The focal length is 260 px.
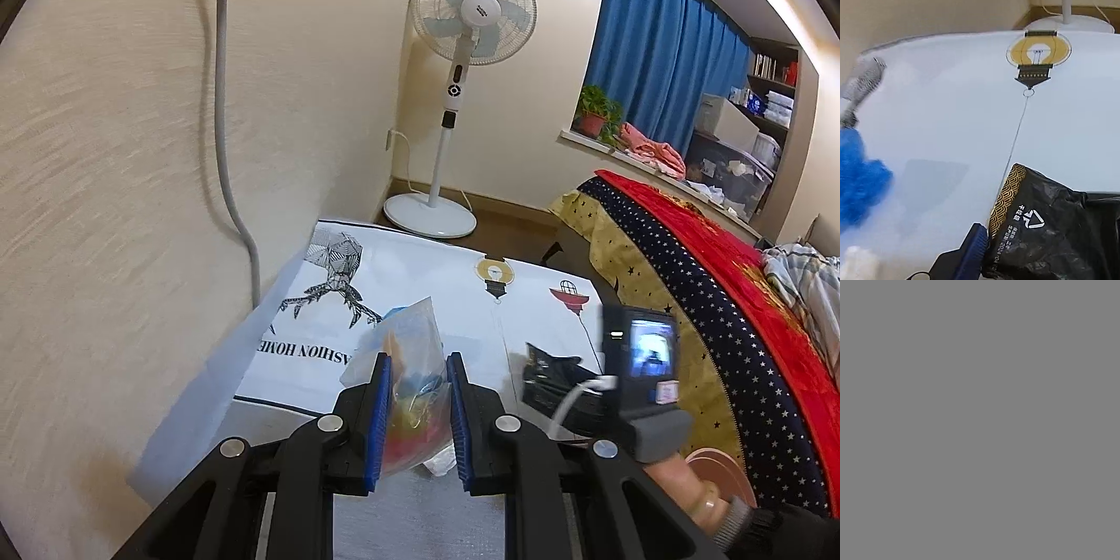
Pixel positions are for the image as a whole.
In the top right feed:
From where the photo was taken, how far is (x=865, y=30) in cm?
38.3

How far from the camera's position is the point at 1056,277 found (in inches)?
3.85

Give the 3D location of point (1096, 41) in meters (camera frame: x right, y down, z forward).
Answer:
(0.113, -0.104, 0.237)

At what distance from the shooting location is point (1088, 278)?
94 millimetres

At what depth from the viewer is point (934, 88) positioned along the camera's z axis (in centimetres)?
26.4

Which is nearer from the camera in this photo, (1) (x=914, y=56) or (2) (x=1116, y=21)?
(1) (x=914, y=56)

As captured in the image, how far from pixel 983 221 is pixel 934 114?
0.120 metres

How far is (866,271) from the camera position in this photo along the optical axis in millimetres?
142

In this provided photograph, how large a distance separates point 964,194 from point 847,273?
9.2 cm

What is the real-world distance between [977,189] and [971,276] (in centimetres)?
7.5

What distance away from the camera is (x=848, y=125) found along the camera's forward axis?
0.910ft

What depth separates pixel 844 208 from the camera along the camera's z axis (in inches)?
6.64

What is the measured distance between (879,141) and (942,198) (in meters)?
0.104

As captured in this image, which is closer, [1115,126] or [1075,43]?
[1115,126]

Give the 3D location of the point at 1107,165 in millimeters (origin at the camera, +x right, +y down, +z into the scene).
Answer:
(75, 15, 144)

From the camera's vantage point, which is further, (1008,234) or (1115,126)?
(1115,126)

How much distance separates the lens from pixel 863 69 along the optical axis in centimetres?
36.1

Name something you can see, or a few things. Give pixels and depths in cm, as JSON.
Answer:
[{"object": "tablecloth", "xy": [1094, 123], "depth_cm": 17.0}, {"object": "crumpled black trash bag", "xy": [1073, 239], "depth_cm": 10.8}, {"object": "white tissue wad", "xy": [846, 277], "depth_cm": 12.9}]
